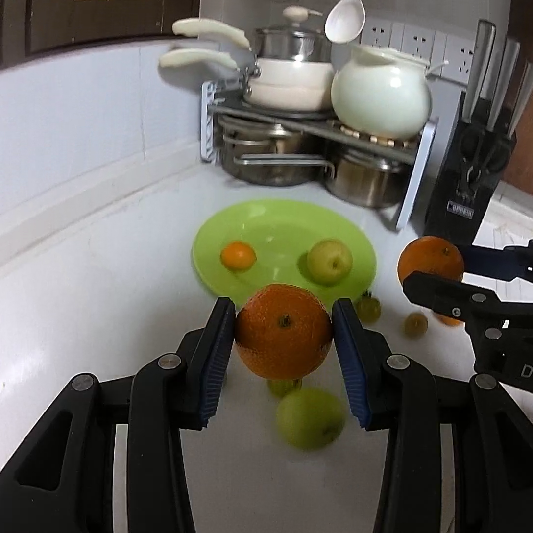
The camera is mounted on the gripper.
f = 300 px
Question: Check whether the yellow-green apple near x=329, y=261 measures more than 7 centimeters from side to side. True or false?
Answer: False

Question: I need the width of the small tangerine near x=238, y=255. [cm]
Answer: 3.6

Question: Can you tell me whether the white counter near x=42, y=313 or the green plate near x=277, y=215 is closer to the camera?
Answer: white counter

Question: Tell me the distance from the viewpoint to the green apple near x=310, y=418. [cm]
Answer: 17.1

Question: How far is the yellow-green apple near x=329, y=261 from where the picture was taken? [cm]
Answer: 31.4

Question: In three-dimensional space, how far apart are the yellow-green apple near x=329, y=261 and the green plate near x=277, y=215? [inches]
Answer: 5.8

